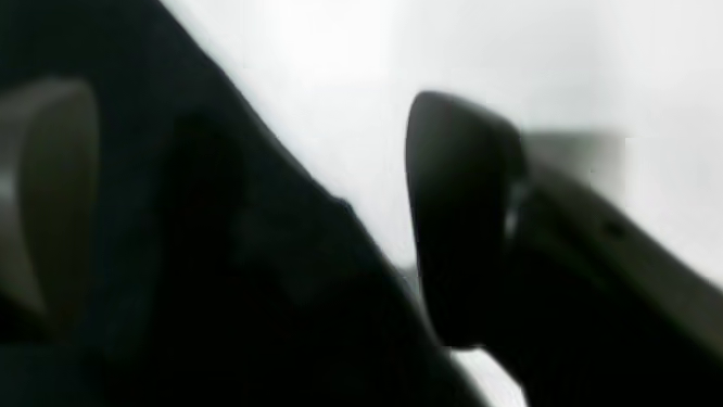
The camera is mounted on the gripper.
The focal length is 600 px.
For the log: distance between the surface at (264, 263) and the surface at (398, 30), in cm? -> About 8.0cm
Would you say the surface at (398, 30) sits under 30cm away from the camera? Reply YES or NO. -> YES
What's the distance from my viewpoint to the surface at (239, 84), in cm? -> About 18.1cm
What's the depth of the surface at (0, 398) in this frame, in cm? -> About 18.1cm
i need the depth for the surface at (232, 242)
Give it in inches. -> About 7.2in
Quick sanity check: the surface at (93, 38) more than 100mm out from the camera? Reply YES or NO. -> YES
